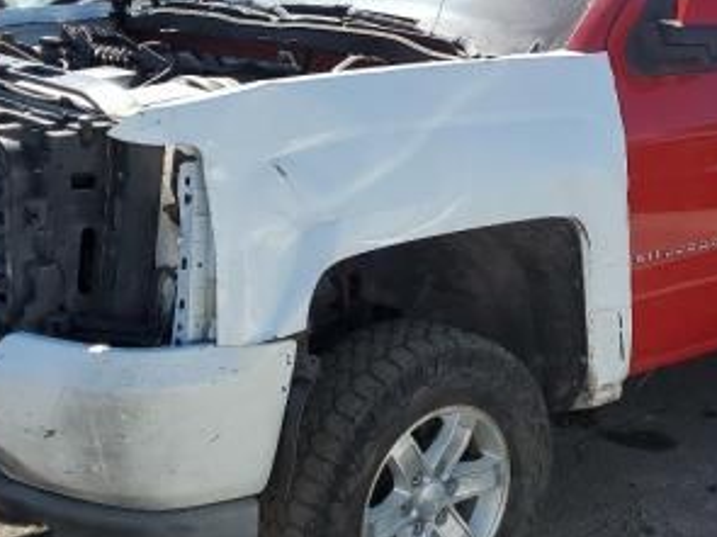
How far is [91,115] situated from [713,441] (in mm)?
2977

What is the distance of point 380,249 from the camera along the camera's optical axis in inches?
124

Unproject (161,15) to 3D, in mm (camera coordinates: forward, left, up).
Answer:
(4353, 644, 829)

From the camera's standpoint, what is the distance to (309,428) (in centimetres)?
309

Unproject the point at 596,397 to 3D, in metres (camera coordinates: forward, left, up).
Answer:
(3.72, -0.69, -0.37)

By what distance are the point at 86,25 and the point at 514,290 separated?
1.99 m

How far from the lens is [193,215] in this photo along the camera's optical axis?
9.11ft

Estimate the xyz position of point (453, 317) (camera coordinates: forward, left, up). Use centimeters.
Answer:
(379, -28, -14)

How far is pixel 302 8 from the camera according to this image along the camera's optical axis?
4.22 metres

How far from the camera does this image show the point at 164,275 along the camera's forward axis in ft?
9.53

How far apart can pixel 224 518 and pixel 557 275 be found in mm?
1229

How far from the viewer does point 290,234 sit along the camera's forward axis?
2.84m

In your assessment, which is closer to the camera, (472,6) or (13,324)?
(13,324)

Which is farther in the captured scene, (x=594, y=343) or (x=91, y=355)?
(x=594, y=343)

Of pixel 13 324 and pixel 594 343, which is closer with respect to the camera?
pixel 13 324

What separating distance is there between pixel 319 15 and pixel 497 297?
109cm

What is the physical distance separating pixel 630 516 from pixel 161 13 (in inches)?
89.6

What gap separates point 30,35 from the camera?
16.1 feet

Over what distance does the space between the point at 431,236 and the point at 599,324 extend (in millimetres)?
719

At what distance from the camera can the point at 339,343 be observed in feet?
10.6

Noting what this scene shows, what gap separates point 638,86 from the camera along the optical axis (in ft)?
12.0
